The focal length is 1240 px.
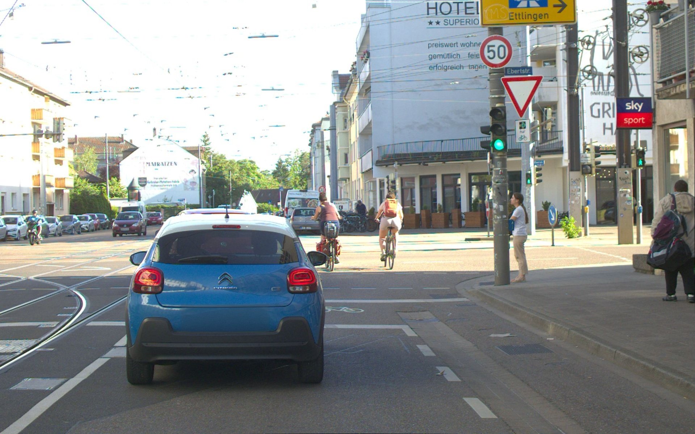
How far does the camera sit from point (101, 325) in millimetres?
15954

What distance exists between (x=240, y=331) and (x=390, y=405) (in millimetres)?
1335

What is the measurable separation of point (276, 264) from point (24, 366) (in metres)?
3.31

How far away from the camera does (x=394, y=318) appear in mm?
17521

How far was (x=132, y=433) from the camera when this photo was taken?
8.50 metres

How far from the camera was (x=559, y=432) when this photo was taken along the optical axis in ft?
28.2

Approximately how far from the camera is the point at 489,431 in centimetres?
855

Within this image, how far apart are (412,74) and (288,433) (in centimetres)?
6485

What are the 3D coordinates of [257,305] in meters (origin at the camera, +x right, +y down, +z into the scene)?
(-0.71, 0.75, 10.07)

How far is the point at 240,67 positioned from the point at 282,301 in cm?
2735

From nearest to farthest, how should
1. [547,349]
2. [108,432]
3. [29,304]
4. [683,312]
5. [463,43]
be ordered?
[108,432]
[547,349]
[683,312]
[29,304]
[463,43]

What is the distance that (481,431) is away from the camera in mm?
8563

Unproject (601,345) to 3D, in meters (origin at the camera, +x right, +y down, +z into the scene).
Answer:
(2.61, 1.35, 12.62)

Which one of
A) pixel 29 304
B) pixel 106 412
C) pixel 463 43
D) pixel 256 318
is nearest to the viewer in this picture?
pixel 106 412

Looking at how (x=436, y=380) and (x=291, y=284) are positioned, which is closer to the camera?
(x=291, y=284)

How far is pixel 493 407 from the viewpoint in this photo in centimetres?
967

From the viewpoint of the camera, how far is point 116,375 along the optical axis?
11367mm

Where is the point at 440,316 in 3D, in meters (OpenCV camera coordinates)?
(1.38, 1.50, 17.97)

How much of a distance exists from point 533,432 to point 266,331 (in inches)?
96.4

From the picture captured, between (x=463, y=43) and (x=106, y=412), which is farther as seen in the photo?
(x=463, y=43)

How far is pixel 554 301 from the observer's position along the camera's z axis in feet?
58.4

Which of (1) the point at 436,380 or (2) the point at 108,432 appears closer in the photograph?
(2) the point at 108,432

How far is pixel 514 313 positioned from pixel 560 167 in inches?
1929
